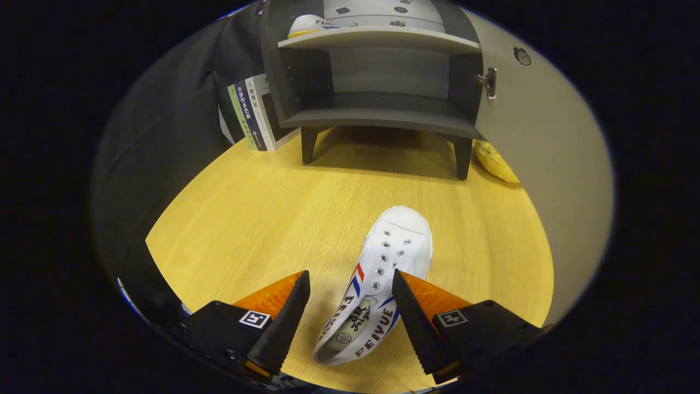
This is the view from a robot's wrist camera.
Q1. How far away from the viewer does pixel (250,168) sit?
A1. 0.40 meters

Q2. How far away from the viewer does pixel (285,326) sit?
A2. 0.07 meters

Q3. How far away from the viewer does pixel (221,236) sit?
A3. 0.27 meters

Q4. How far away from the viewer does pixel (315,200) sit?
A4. 0.31 meters

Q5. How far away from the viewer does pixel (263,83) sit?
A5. 0.29 meters

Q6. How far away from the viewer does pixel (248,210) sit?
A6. 0.31 meters

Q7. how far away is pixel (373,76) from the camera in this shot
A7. 0.38 meters

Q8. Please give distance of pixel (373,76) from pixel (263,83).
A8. 0.29 meters

